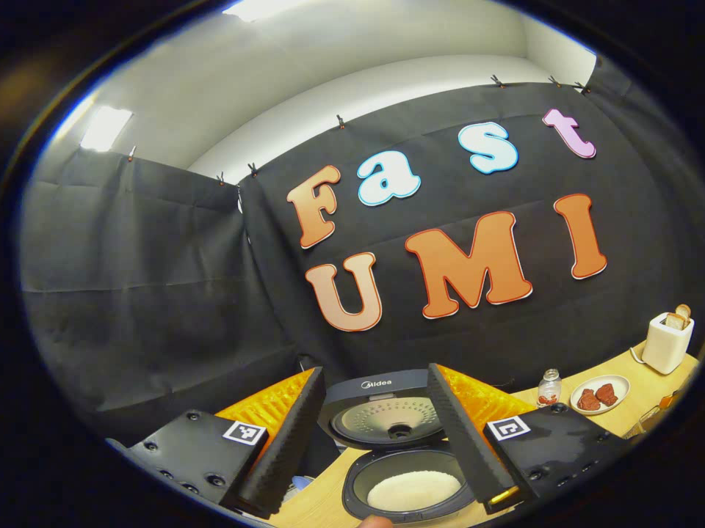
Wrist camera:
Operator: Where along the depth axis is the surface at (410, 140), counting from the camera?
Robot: 0.784 m
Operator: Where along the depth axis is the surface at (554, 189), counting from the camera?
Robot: 0.526 m
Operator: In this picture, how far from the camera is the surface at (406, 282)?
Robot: 0.779 m
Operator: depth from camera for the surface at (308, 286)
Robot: 1.048 m
